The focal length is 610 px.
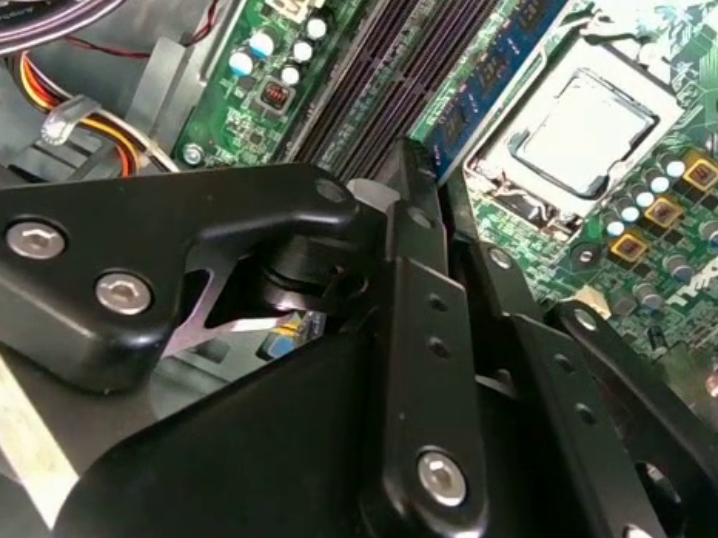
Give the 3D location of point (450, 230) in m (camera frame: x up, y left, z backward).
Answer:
(0.009, -0.021, -0.139)

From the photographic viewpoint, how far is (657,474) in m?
0.101

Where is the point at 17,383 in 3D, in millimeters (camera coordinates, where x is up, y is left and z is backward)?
(-13, 39, -71)

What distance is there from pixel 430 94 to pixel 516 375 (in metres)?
0.128

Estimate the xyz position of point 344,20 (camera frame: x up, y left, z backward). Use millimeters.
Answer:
(80, 5, -191)

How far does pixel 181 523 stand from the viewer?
2.31 inches

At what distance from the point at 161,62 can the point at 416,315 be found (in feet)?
0.534

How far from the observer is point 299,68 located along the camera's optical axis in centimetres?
19.4

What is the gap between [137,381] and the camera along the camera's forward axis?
7.6 cm

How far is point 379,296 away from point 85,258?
0.144 ft

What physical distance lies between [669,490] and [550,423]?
32 mm

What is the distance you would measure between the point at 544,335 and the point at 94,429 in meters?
0.069

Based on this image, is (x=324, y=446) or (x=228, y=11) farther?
(x=228, y=11)

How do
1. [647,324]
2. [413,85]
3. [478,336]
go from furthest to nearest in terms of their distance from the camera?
[647,324] → [413,85] → [478,336]

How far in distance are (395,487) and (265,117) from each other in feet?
0.566

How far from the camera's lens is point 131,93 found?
22.9 cm

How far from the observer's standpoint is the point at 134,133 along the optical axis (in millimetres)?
208

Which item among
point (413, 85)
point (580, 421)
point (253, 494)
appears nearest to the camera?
point (253, 494)

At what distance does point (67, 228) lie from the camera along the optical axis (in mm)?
79

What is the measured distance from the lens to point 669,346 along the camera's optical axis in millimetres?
263

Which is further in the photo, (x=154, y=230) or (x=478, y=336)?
(x=478, y=336)

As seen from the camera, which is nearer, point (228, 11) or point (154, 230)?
point (154, 230)

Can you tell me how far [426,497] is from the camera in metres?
0.064
